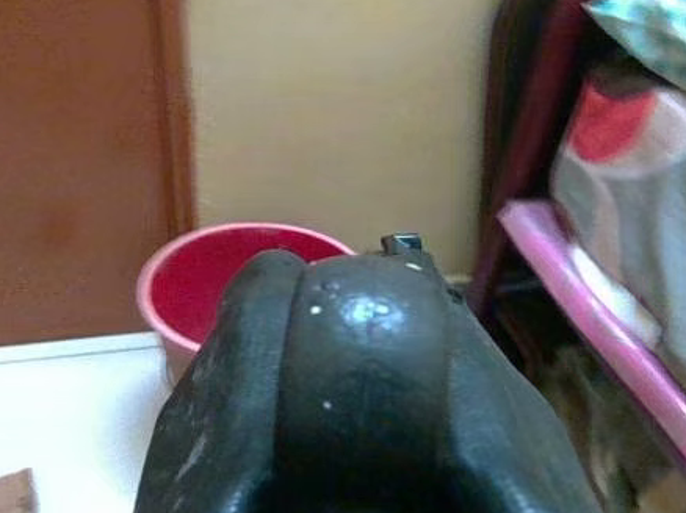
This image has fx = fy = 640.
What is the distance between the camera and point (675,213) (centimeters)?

It's about 64.2 centimeters away.

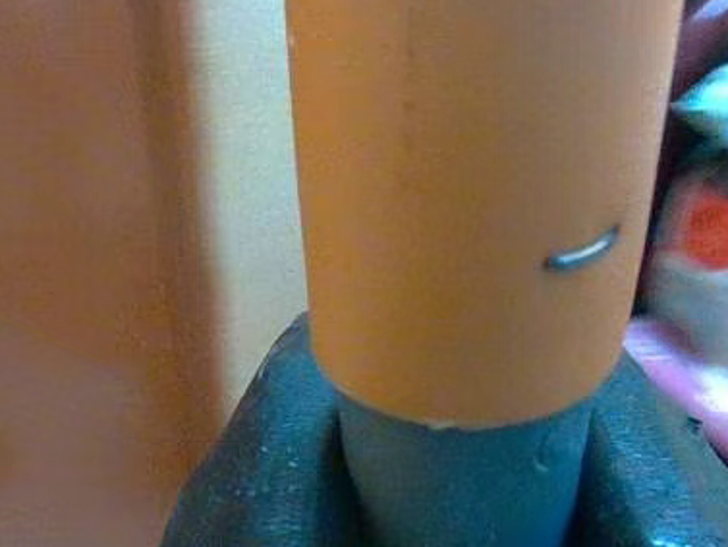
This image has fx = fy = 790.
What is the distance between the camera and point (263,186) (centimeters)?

It's about 77.0 centimeters away.

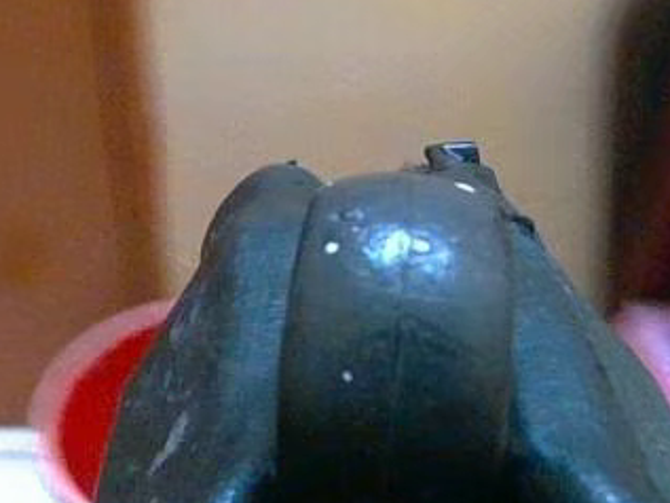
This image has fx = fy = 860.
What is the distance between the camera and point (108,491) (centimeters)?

It's about 6.4 centimeters away.

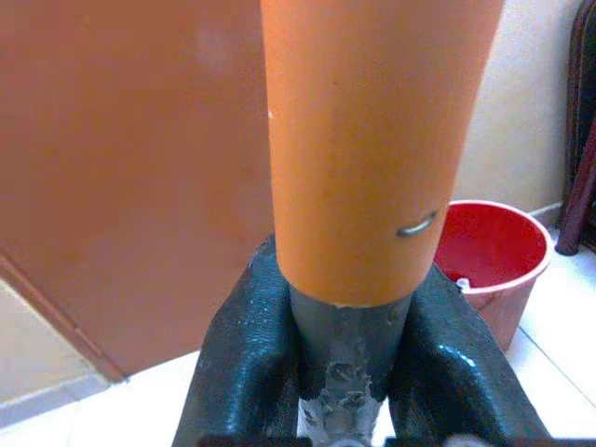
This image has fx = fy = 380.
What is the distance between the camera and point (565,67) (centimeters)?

It's about 81.1 centimeters away.

